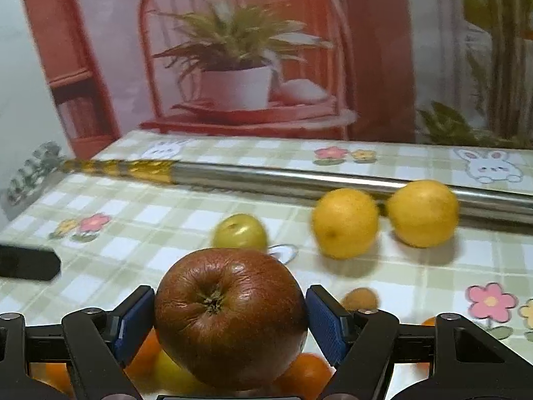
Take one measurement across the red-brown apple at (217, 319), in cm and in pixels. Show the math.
Physical size ≈ 5.2 cm
Opposite edges: (154, 319), (306, 319)
Size in the image = 306 − 154 = 152 px
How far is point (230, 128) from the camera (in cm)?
77.4
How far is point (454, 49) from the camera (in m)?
0.52
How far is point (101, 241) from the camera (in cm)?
39.6
